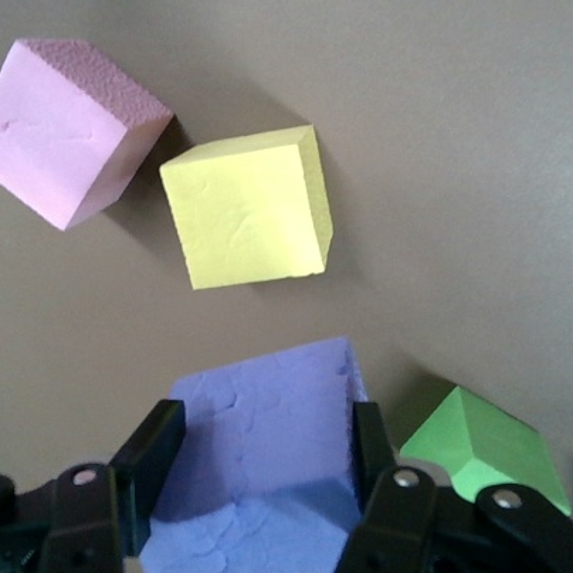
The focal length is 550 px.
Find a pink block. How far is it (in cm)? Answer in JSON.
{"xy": [64, 132], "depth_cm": 24.2}
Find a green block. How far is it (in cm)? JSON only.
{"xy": [487, 448], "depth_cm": 28.2}
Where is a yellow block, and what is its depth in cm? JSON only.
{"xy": [247, 197], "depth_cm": 24.1}
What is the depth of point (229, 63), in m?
0.281
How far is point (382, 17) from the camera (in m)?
0.264
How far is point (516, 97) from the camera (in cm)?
26.7
